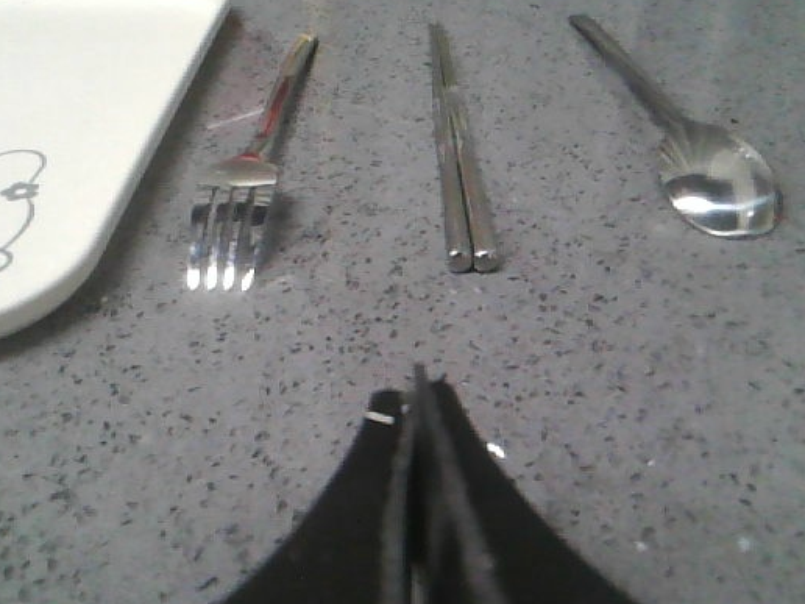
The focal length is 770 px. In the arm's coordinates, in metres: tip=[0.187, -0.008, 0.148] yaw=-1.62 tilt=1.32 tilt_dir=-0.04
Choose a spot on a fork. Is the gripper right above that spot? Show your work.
Fork: at (244, 192)
Going straight down, the gripper lands at: (431, 601)
Gap right in the image ~ -0.051 m
Gap up in the image ~ 0.119 m
Image right, in the arm's axes = (cos(yaw), sin(yaw)) = (cos(-1.62), sin(-1.62)) = (-0.049, -0.999)
Image up, in the arm's axes = (-sin(yaw), cos(yaw)) = (0.999, -0.049)
Move = gap right * image right + gap up * image up = -0.051 * (-0.049, -0.999) + 0.119 * (0.999, -0.049) = (0.121, 0.045) m
Goal = tip + move = (0.187, -0.008) + (0.121, 0.045) = (0.308, 0.037) m
Length of the move = sqrt(0.121**2 + 0.045**2) = 0.129 m
Lined up (within 0.02 m)? 0.129 >= 0.02, so no
